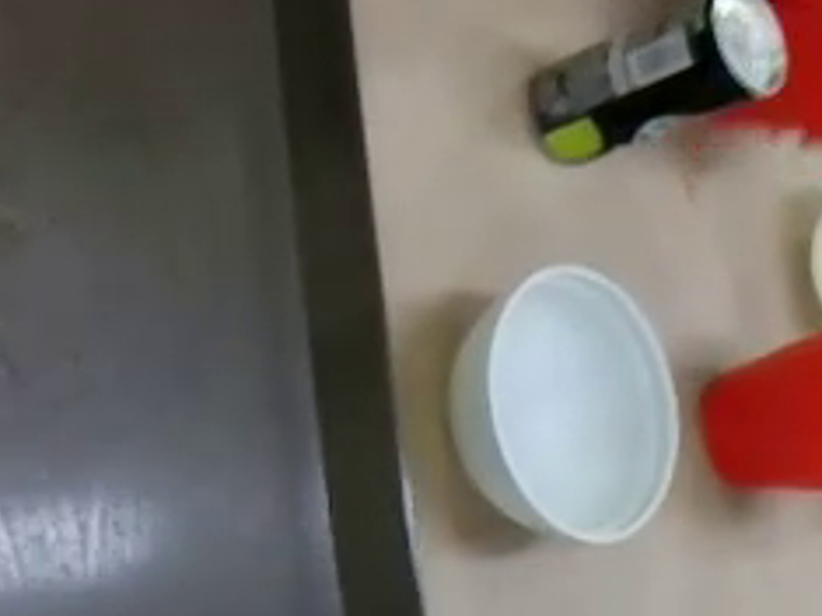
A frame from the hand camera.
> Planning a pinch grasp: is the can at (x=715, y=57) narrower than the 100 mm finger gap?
Yes
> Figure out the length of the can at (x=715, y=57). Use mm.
127 mm
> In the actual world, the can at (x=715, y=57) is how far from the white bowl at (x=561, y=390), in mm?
167 mm
